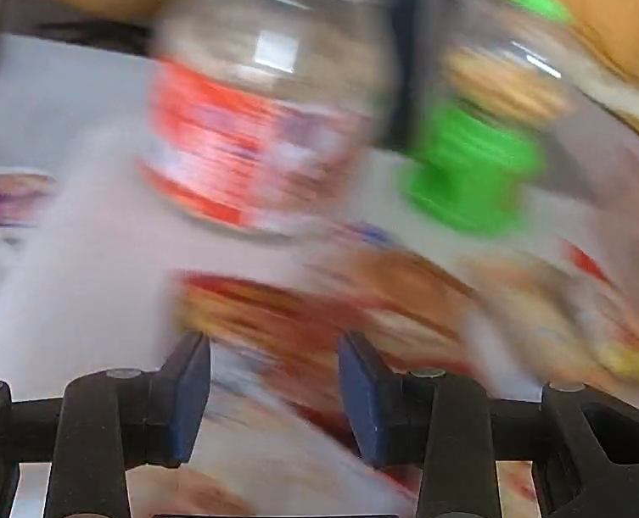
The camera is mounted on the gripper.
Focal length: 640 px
Question: Let me know the depth of the red label at (270,106).
Answer: 0.285 meters

Question: Let me know the depth of the spot at pixel (520,366).
Answer: 0.294 meters

Question: Let me know the depth of the spot at pixel (165,266).
Answer: 0.289 meters

Question: Let me know the depth of the spot at pixel (330,19).
Answer: 0.288 meters

Question: Let me know the depth of the spot at pixel (587,268).
Answer: 0.316 meters

